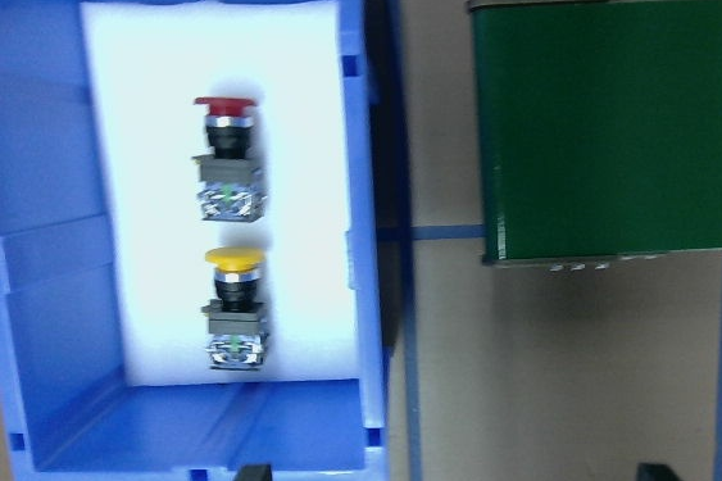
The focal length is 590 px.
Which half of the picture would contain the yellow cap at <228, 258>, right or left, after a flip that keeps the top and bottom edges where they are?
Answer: right
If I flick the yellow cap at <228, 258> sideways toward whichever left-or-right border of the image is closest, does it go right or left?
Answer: left
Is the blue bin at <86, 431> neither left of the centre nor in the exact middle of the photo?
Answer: no
